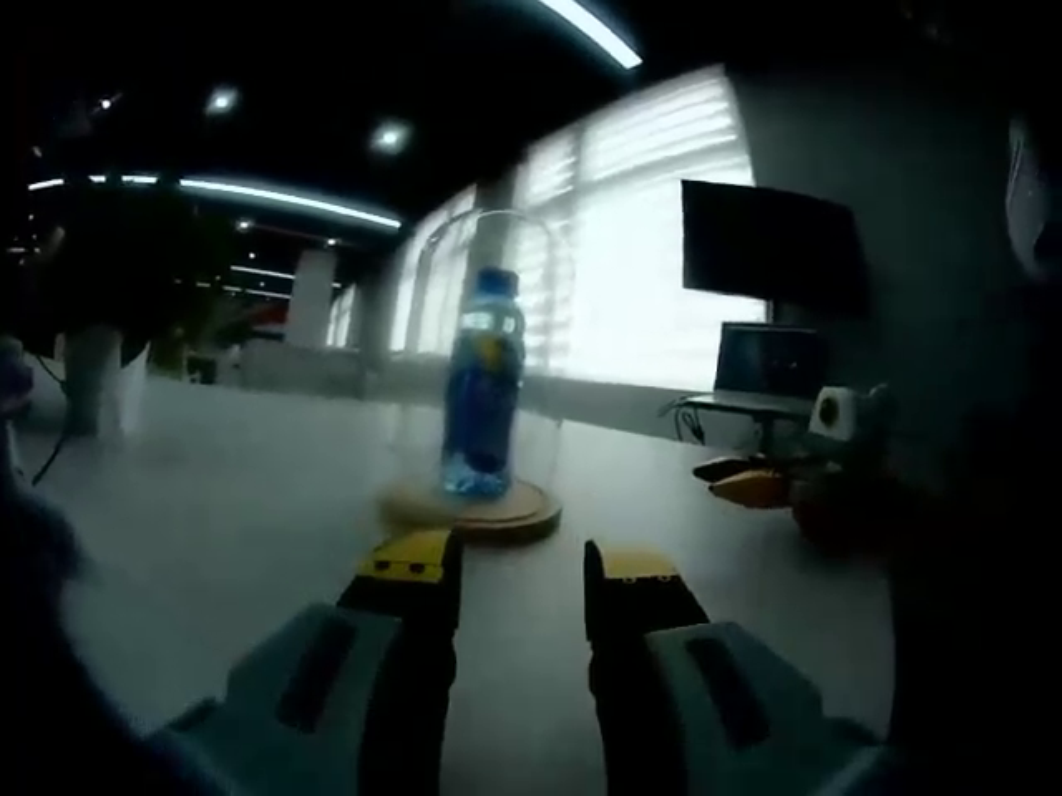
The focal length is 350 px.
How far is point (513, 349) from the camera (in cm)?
30.7
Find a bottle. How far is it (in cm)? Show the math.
Location: (488, 347)
Edge pixels: (449, 378), (520, 386)
Span in pixels = √((520 - 449)² + (386 - 378)²) = 71 px
Actual span ≈ 6.5 cm
Distance = focal length × actual span / span in pixels = 350 × 6.5 / 71 = 32.0 cm
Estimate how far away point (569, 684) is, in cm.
11.1
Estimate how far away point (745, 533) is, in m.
0.291
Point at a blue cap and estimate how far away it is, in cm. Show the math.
Location: (492, 281)
Edge pixels: (476, 278), (517, 284)
Span in pixels = √((517 - 476)² + (284 - 278)²) = 41 px
Actual span ≈ 3.8 cm
Distance = focal length × actual span / span in pixels = 350 × 3.8 / 41 = 32.4 cm
